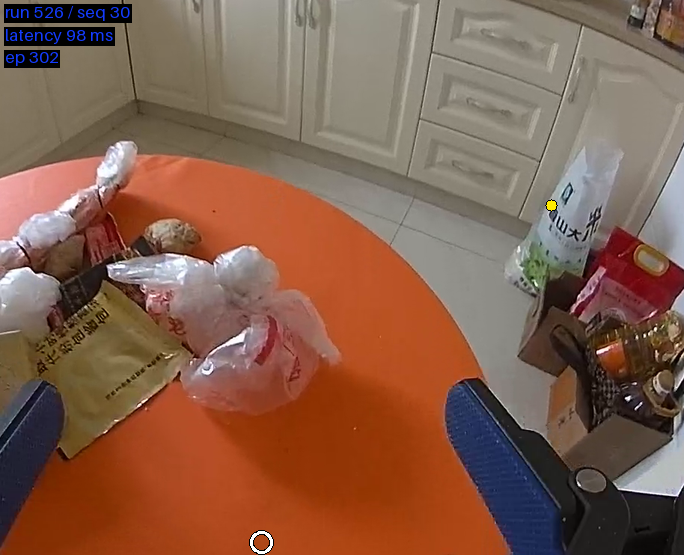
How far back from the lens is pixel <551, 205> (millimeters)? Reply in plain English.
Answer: It's 1109mm away.
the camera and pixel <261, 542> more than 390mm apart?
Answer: No.
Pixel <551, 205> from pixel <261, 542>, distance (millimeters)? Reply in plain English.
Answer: Approximately 1128mm.
